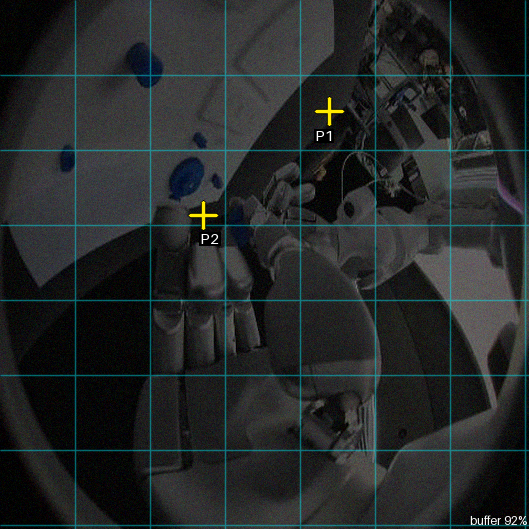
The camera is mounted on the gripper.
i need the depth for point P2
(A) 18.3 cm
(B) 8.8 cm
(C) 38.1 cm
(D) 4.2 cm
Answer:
C
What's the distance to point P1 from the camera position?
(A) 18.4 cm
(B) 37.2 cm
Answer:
B
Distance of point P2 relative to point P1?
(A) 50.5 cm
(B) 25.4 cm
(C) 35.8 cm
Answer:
A
